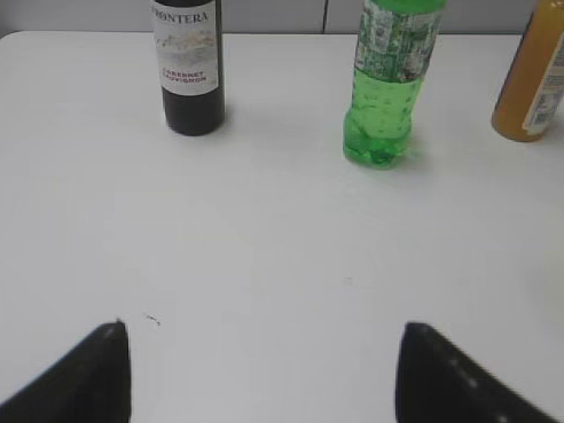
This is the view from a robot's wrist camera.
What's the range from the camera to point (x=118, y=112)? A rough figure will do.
About 564 mm
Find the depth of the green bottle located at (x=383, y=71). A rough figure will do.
About 451 mm
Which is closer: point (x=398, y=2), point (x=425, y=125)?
Point (x=398, y=2)
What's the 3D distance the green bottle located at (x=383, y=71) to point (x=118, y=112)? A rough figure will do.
About 270 mm
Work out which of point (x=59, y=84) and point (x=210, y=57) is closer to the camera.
Point (x=210, y=57)
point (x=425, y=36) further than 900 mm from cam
No
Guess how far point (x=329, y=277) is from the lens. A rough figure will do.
About 433 mm
